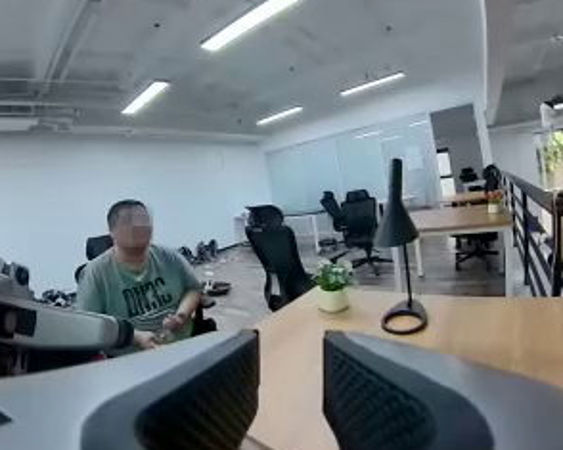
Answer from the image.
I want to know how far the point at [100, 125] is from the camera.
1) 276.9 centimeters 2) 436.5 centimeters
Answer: 2) 436.5 centimeters
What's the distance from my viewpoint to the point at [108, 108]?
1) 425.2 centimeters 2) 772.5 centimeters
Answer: 1) 425.2 centimeters
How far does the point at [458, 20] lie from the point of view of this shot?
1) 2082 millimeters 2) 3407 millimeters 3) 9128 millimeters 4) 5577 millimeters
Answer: 2) 3407 millimeters
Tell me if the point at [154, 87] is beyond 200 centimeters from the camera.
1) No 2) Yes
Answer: 2) Yes
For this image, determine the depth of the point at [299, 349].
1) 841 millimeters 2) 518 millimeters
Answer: 1) 841 millimeters
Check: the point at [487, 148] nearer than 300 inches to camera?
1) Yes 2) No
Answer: 1) Yes
